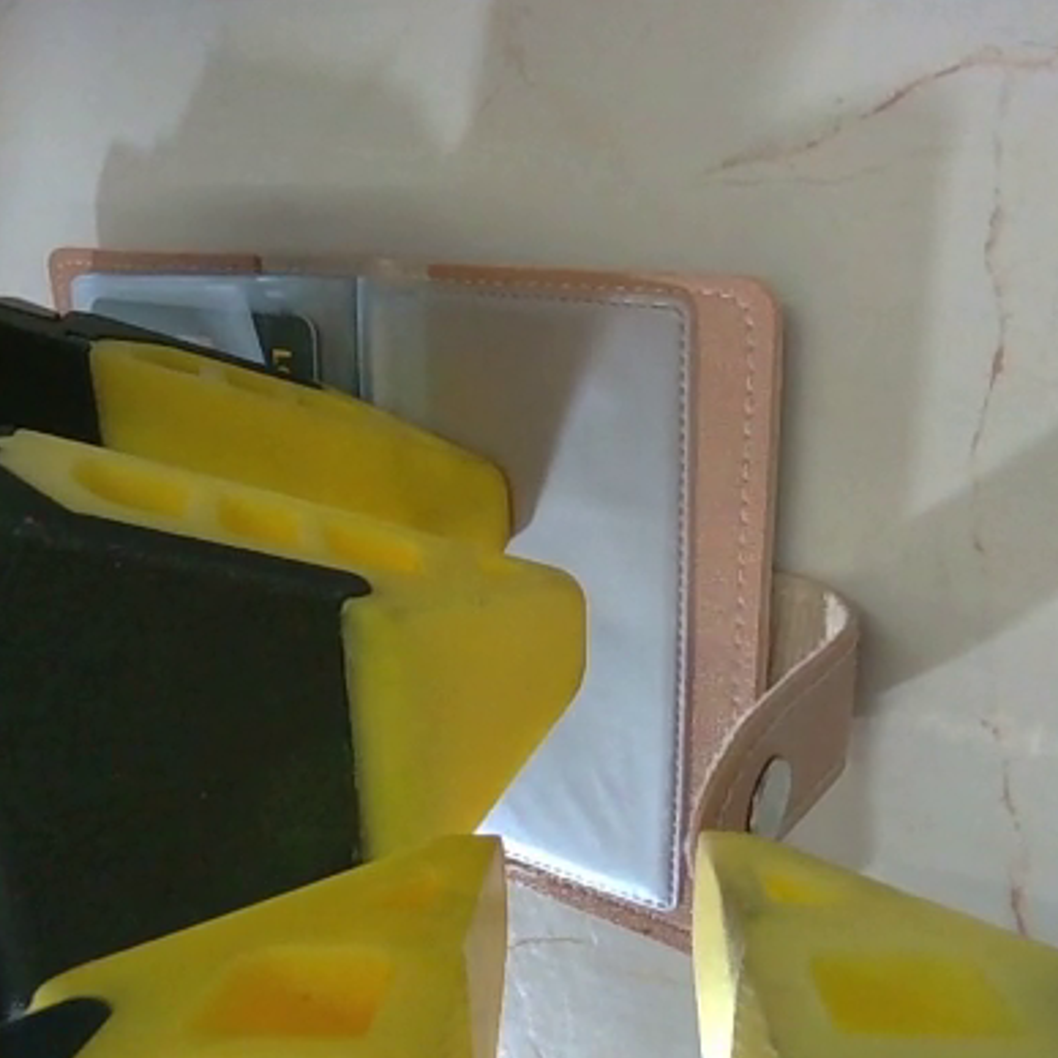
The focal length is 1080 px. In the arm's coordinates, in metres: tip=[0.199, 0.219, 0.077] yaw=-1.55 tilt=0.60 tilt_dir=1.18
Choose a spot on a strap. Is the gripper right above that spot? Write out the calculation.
Strap: pixel (797, 723)
Going straight down, the gripper lands at: (750, 748)
Gap right in the image ≈ 0.001 m
Gap up in the image ≈ 0.000 m
Image right, in the arm's axes = (cos(yaw), sin(yaw)) = (cos(-1.55), sin(-1.55)) = (0.021, -1.000)
Image up, in the arm's axes = (-sin(yaw), cos(yaw)) = (1.000, 0.021)
Move = gap right × image right + gap up × image up = 0.001 × (0.021, -1.000) + 0.000 × (1.000, 0.021) = (0.000, -0.001) m
Target = tip + move = (0.199, 0.219) + (0.000, -0.001) = (0.199, 0.218) m
Distance to move = √(0.000² + (-0.001)²) = 0.001 m
Lined up (within 0.02 m)? 0.001 < 0.02, so yes
